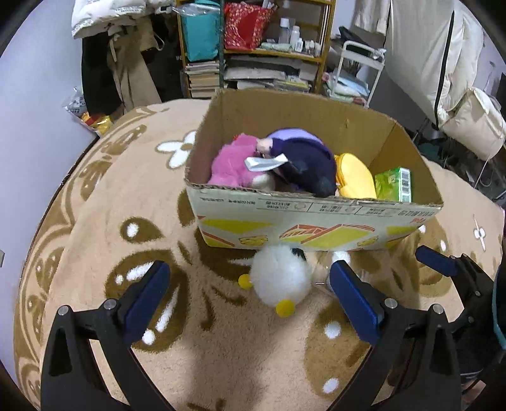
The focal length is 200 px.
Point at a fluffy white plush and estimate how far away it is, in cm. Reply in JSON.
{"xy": [280, 276], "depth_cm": 15.5}
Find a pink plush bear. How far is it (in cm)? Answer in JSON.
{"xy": [229, 170], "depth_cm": 17.5}
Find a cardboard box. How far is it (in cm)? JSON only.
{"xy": [234, 217], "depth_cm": 14.3}
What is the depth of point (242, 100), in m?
0.20
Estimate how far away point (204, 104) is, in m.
0.39
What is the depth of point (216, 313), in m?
0.18
